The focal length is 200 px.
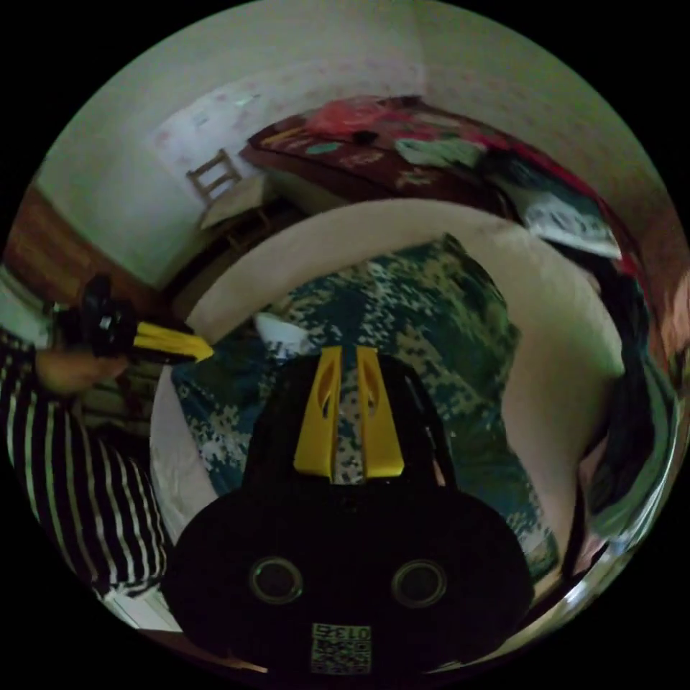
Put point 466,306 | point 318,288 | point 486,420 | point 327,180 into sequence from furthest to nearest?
point 327,180 → point 318,288 → point 466,306 → point 486,420

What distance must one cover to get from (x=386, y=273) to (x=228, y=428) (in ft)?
1.14

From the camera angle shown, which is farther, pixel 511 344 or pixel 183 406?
pixel 183 406

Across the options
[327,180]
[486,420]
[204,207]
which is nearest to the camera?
[486,420]

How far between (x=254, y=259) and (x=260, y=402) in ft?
0.98

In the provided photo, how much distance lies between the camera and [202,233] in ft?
4.36

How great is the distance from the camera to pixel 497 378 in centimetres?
23.1

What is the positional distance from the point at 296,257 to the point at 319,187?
2.507ft

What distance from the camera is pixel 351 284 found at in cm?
30.9

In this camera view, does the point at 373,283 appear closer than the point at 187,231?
Yes

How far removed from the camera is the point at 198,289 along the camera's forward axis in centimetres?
145.5

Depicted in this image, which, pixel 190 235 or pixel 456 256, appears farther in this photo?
pixel 190 235

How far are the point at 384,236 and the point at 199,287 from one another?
1809mm

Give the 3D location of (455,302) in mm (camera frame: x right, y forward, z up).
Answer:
(164, 271, 74)

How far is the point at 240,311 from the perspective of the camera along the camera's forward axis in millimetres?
338

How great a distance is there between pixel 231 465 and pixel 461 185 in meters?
0.91

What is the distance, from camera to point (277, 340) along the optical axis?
0.942 feet

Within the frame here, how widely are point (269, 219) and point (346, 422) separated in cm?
182.9

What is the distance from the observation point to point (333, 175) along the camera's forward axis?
2.062 ft

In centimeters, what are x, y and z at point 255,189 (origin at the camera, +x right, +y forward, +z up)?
(-62.0, 102.3, 110.1)

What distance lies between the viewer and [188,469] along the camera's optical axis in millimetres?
264

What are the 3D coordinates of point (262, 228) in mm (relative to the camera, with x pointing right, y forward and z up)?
(-668, 1347, 978)

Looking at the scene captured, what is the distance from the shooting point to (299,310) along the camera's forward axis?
0.31 metres
